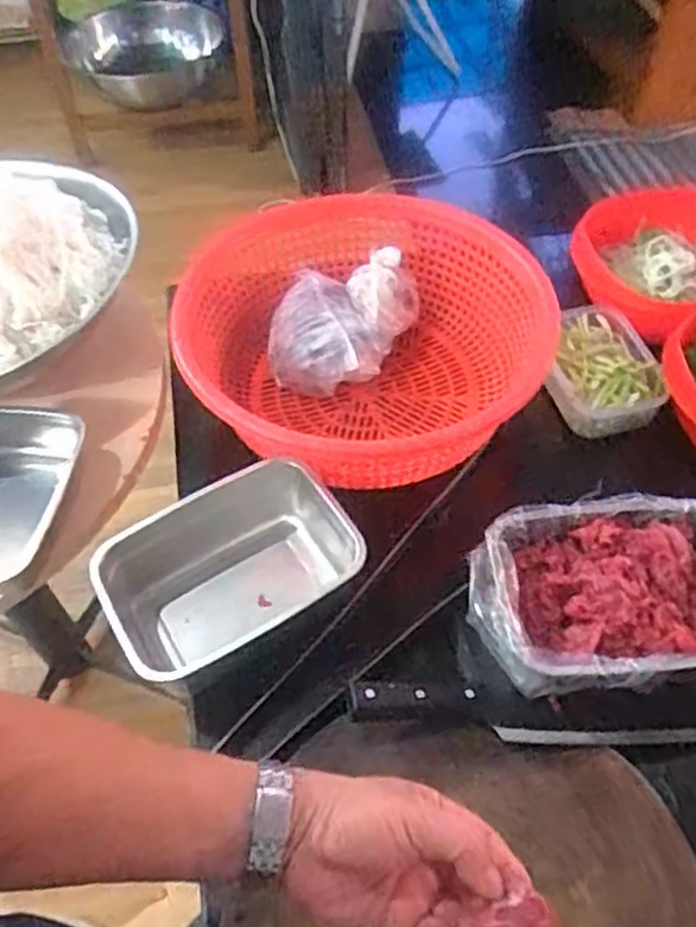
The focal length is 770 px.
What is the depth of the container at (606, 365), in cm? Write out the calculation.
Edges: (592, 306), (592, 439)
Actual size ≈ 15.0 cm
Size in the image = 439 - 306 = 133 px
Distance = focal length · actual size / size in the image = 770 · 15.0 / 133 = 86.8 cm
